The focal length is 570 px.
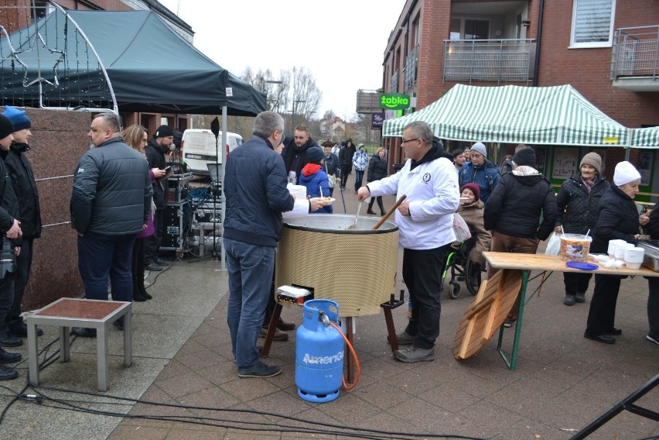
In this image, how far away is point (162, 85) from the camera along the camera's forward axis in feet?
23.7

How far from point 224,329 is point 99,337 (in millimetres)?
1750

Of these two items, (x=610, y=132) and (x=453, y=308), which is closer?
(x=453, y=308)

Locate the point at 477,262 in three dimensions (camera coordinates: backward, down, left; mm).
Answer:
(-7090, 528, -1856)

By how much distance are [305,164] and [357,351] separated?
7.94ft

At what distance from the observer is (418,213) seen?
14.9 ft

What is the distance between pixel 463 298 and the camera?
23.6ft

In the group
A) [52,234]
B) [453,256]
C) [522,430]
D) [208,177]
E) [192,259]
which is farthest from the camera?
[208,177]

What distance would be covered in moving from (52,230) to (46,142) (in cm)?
89

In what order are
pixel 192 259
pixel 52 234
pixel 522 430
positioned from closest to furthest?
pixel 522 430
pixel 52 234
pixel 192 259

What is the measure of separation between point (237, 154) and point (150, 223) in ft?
9.21

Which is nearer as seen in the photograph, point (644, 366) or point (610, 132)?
point (644, 366)

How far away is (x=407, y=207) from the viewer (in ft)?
15.1

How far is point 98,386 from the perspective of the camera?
4047 mm

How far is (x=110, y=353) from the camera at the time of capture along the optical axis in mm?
4797

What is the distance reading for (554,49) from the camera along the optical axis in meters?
16.5

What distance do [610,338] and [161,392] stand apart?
4277 mm

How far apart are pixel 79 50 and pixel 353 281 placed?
19.1 ft

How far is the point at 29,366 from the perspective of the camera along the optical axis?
4113 millimetres

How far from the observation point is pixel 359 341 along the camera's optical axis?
5.37 m

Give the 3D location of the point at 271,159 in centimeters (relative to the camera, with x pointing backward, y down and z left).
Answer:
(-411, -44, 42)

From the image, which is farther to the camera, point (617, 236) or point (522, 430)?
point (617, 236)

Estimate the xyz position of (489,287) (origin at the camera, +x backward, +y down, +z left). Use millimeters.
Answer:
(-5234, 626, -1485)
